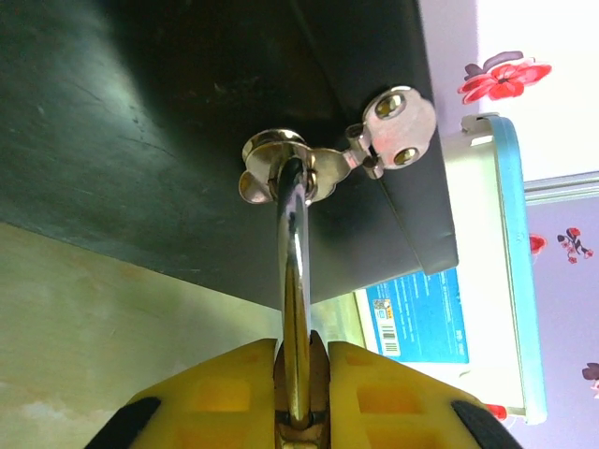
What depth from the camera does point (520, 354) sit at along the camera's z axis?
14.14 inches

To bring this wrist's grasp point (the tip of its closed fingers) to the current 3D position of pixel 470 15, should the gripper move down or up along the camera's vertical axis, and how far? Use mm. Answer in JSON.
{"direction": "up", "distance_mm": 289}

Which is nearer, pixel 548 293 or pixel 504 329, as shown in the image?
pixel 504 329

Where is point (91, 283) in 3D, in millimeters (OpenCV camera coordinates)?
(-74, 21, 130)

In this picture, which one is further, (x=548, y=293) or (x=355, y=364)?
(x=548, y=293)

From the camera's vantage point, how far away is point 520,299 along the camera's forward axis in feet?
1.13

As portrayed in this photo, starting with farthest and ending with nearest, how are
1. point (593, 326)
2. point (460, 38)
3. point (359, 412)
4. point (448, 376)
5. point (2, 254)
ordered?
point (593, 326)
point (460, 38)
point (448, 376)
point (2, 254)
point (359, 412)

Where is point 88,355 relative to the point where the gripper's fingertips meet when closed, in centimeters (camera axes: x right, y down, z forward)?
(-7.4, 1.6, 3.0)

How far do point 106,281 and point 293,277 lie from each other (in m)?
0.10

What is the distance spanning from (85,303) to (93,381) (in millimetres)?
27

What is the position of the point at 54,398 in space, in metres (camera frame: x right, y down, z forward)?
(-0.076, 0.055, 0.114)

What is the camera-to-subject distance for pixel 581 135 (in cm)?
60.4

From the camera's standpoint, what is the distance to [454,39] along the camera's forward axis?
1.573 feet

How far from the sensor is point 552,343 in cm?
60.2

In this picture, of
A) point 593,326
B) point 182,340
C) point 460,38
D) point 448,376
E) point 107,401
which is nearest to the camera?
point 107,401

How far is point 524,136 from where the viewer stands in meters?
0.62

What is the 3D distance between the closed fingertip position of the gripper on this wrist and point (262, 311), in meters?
0.15

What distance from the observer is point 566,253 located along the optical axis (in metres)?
0.66

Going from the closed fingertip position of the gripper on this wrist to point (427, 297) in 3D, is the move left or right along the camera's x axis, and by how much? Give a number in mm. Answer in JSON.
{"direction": "right", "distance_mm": 138}

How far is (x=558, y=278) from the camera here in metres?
0.64

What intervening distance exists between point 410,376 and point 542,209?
78.3 centimetres

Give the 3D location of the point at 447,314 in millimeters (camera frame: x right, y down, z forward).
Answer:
(160, 98, 395)

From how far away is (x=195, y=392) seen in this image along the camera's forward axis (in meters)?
0.07

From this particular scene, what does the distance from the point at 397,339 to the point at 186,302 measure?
1.046 ft

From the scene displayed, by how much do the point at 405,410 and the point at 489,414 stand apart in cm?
1.5

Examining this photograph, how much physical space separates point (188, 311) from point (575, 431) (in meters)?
0.64
